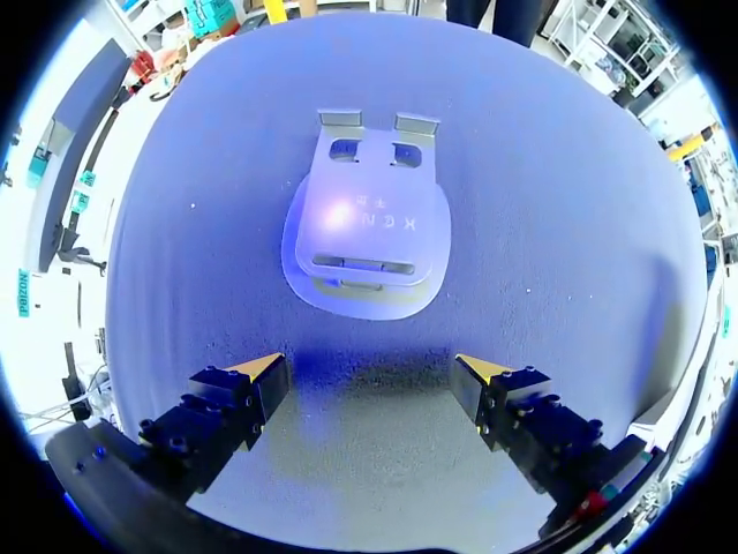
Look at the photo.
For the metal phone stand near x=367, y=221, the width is 0.082 m.
